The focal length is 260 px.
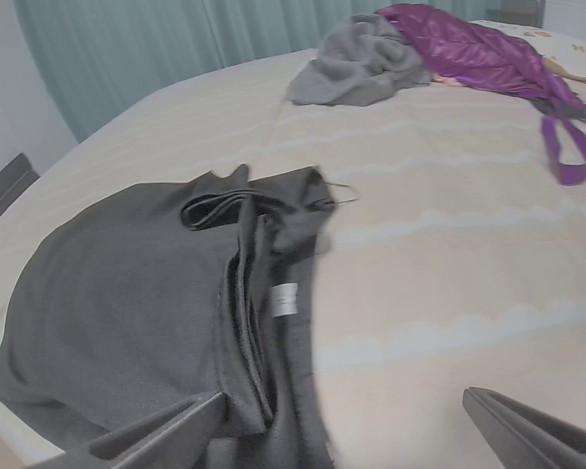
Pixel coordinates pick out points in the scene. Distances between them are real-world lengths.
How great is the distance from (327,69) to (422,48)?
17.1cm

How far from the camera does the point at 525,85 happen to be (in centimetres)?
28.8

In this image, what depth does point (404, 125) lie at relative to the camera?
0.262m

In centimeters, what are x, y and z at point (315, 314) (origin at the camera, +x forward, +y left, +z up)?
(13.1, -1.1, -4.1)

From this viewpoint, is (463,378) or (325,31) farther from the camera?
(325,31)

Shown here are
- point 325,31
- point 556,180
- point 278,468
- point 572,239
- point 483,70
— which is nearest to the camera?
point 278,468

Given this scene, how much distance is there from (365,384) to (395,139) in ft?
0.747

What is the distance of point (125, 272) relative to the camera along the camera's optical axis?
16.7 centimetres

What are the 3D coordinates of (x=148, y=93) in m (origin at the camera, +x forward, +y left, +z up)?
(1.680, 1.045, 1.001)

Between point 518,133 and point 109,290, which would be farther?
point 518,133

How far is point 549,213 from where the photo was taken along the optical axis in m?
0.132

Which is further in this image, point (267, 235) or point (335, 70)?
point (335, 70)

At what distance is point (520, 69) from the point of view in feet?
0.944

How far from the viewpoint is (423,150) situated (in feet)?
0.715

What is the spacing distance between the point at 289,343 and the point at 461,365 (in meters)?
0.081

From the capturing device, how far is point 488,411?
5.6 centimetres

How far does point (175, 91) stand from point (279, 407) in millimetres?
1252

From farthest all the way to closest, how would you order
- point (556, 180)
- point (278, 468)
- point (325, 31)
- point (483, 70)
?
point (325, 31)
point (483, 70)
point (556, 180)
point (278, 468)

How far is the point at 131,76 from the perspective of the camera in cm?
160.1

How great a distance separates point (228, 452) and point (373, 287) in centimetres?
10.3

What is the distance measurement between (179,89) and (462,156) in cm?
117.7

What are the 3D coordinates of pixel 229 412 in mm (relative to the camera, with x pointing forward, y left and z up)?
(92, 28, -70)

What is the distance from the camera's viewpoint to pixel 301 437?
0.085m
